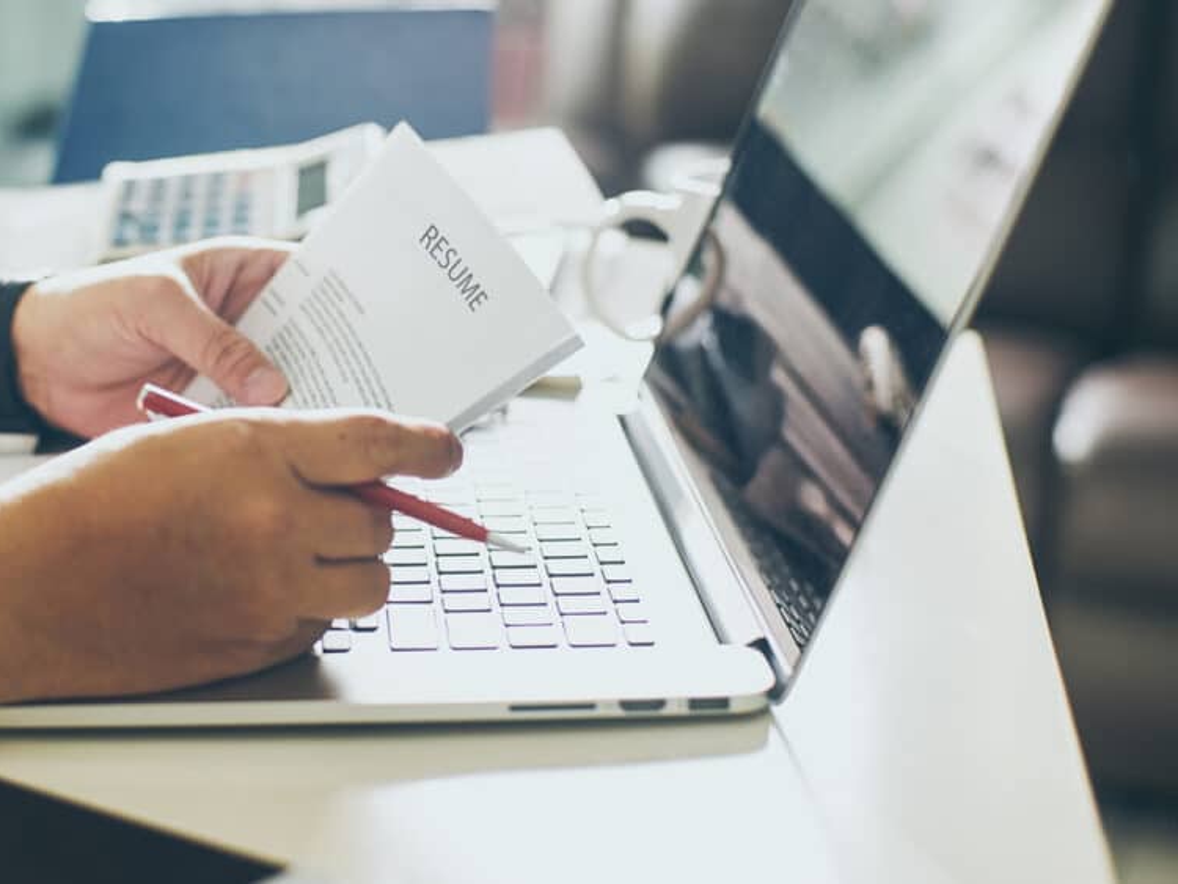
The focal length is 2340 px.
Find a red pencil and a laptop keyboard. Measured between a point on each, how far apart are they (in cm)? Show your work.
Red pencil: pixel (365, 490), depth ≈ 76.0 cm
Laptop keyboard: pixel (504, 581), depth ≈ 83.2 cm
Gap across the image ≈ 6.0 cm
Depth gap = 83.2 - 76.0 = 7.2 cm
Straight-line distance = √(gap across the image² + depth gap²) = √(6.0² + 7.2²) = 9.4 cm
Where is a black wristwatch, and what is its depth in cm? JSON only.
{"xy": [2, 369], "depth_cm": 97.3}
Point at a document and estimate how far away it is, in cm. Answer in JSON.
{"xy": [404, 302], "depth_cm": 82.9}
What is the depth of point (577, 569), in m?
0.840
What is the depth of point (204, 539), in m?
0.740
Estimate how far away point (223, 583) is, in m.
0.745
